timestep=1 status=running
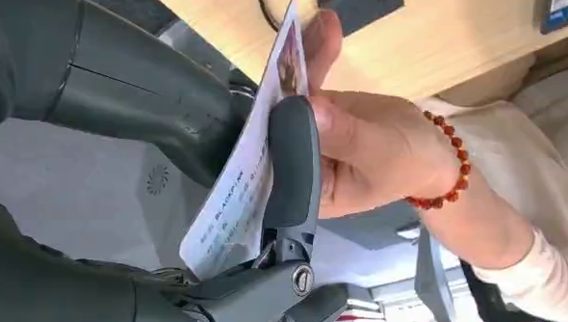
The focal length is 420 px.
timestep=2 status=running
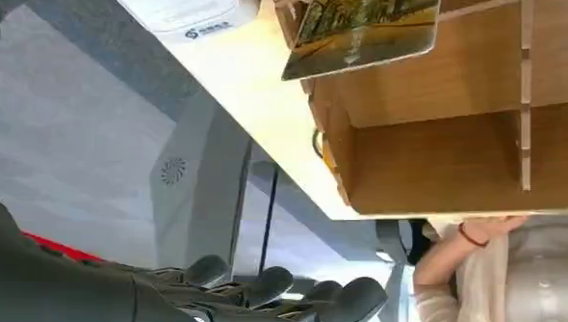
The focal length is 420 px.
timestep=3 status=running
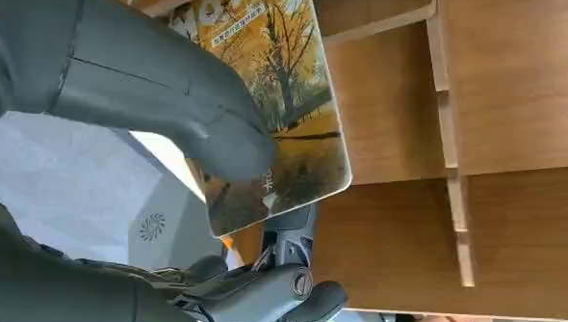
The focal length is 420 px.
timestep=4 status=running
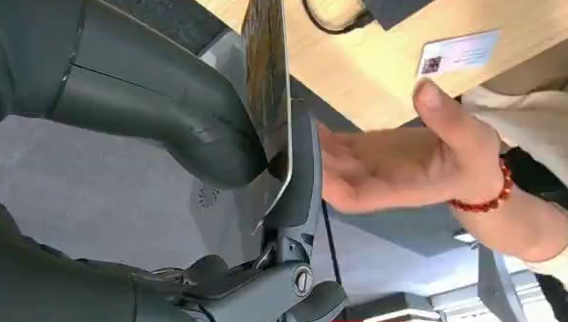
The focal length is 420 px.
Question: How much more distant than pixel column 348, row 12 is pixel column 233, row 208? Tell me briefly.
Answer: Pixel column 233, row 208 is farther by 68.3 cm.

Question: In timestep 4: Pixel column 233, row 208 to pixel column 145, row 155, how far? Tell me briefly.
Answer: Roughly 95.1 cm.

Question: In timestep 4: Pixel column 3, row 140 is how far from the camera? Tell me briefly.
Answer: Looks like 165.4 cm.

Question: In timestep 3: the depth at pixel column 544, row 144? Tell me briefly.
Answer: About 19.9 cm from the camera.

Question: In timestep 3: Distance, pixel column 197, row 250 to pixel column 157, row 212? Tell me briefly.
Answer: Roughly 16.7 cm.

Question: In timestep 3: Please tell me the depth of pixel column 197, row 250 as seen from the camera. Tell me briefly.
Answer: About 124.0 cm.

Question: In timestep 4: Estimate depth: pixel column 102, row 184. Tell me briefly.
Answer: Somewhere near 206.4 cm.

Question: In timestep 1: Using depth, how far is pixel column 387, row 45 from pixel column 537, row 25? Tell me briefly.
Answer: They're about 17.0 cm apart.

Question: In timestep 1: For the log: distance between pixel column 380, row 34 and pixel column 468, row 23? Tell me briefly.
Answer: My estimate is 9.7 cm.

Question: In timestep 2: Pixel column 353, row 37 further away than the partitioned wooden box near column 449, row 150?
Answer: No

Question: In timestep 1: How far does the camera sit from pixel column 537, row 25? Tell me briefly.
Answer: Close to 49.3 cm.

